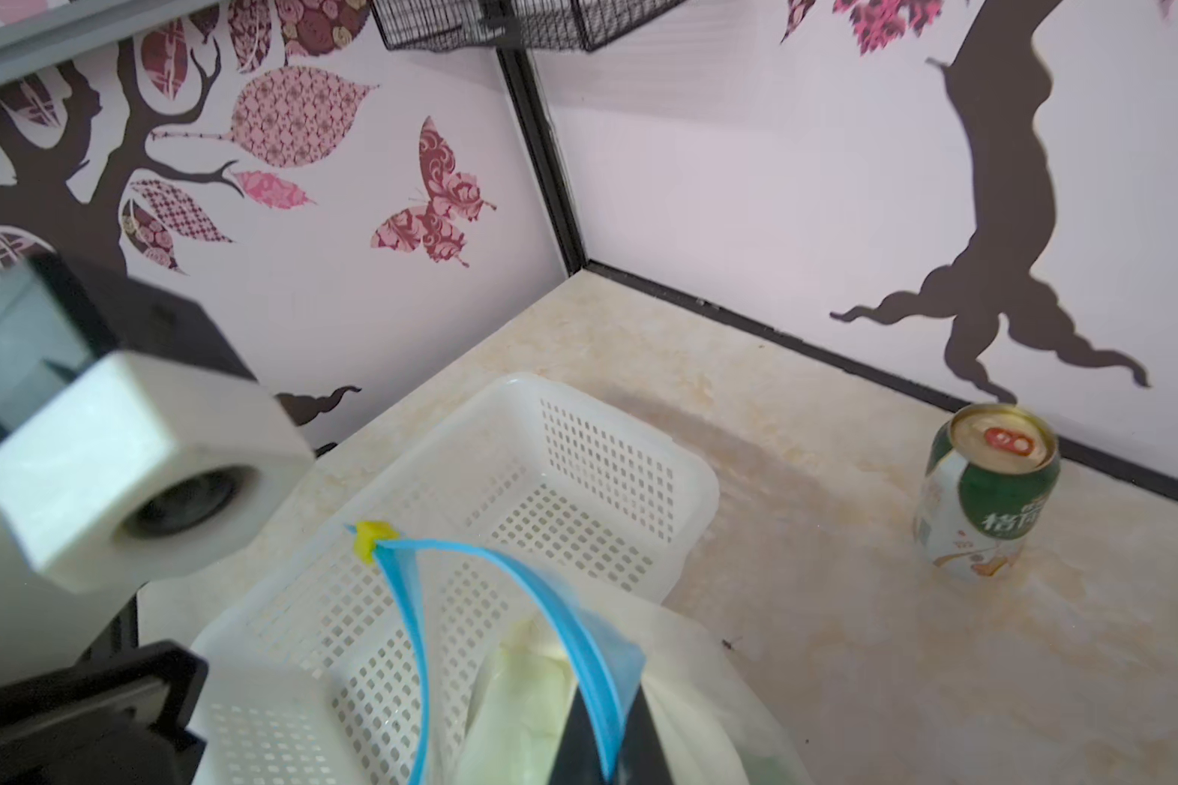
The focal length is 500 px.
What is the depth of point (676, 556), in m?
0.324
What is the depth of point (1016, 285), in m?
0.416
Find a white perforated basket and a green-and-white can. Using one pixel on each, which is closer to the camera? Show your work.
White perforated basket: at (541, 475), depth ~ 52.6 cm
Green-and-white can: at (990, 478), depth ~ 29.8 cm
Compare the depths: 29.8 < 52.6
Closer to the camera: green-and-white can
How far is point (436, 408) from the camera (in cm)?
67.1
